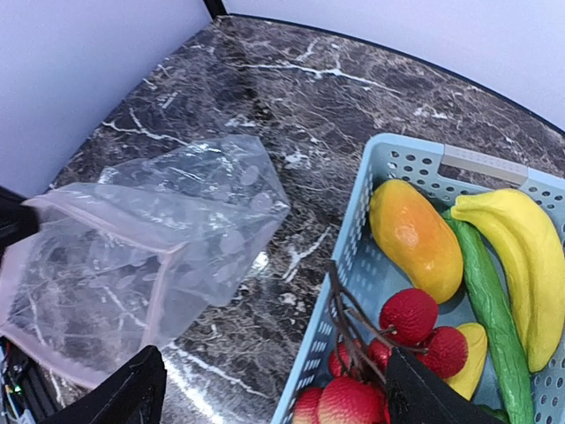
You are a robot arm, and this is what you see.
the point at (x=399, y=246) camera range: 23.4 cm.
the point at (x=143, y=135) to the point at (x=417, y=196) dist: 40.8 cm.
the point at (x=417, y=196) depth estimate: 24.2 cm.
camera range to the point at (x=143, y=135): 44.7 cm.
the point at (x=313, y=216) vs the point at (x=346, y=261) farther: The point at (x=313, y=216).
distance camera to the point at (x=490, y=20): 26.3 cm.
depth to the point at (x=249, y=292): 29.6 cm.
